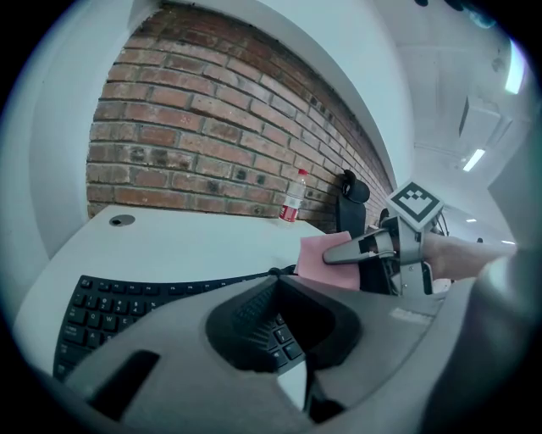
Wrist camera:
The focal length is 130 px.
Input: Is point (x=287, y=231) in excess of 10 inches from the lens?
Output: yes
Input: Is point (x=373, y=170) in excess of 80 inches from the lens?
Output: no
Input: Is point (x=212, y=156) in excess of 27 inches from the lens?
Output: no
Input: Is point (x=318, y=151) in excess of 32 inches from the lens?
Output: no
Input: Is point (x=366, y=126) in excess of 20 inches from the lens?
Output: yes
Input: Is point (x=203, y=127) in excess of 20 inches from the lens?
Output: no
